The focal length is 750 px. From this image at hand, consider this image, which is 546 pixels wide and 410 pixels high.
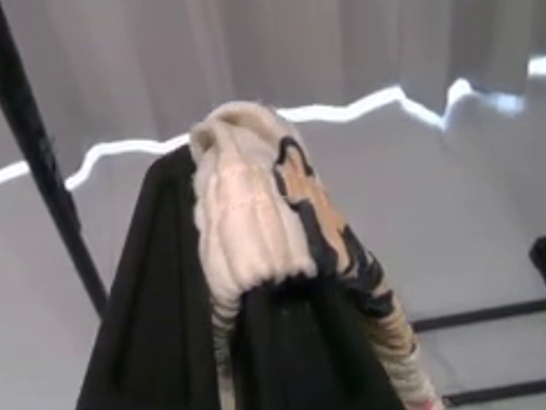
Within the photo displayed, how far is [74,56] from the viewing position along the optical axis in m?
1.505

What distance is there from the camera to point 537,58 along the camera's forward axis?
5.605 ft

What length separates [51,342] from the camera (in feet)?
4.460

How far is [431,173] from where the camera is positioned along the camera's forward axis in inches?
61.95

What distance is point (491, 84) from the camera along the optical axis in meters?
1.695

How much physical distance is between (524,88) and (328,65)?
413 mm

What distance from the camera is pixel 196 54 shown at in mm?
1557

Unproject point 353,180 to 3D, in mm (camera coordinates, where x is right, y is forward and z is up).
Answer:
(157, 1581, 49)

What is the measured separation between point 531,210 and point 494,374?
0.367 meters

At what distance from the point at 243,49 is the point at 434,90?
1.377 feet

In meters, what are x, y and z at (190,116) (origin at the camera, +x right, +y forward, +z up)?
(-0.186, 1.642, 0.195)

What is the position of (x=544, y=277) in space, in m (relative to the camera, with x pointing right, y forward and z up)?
(0.452, 1.366, -0.123)

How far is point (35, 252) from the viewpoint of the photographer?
59.76 inches

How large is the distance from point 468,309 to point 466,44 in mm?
577

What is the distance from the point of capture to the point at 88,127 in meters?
1.640

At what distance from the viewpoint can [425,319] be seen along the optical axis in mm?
1332
